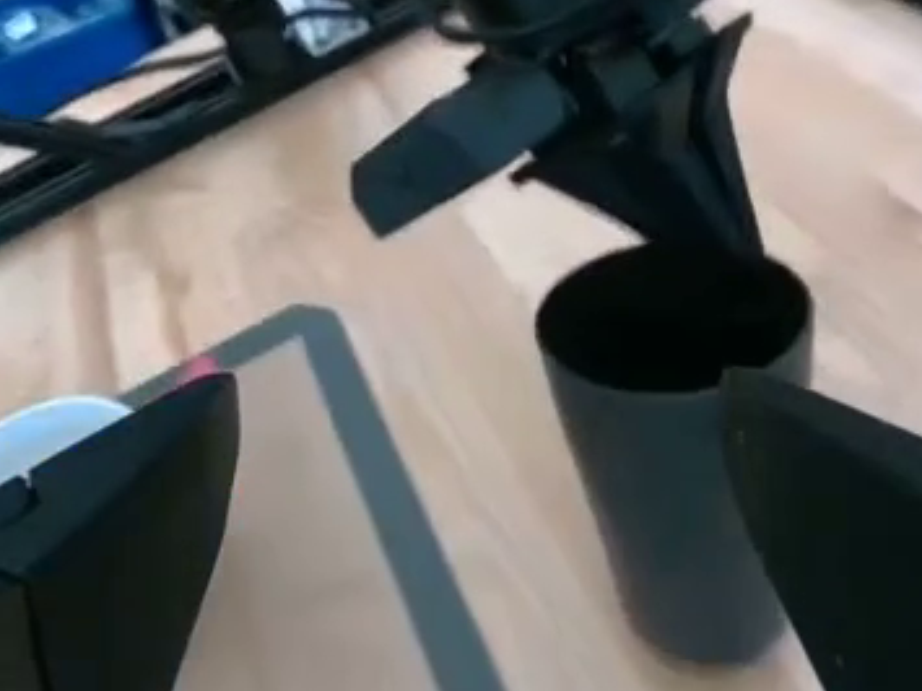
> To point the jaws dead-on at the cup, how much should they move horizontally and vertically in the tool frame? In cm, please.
The planar move that aligns the end effector with the cup is 6.8 cm right and 7.1 cm down.
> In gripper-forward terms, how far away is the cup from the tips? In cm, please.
Measured along the approach axis, the fingertips are short of the cup by 10.5 cm.
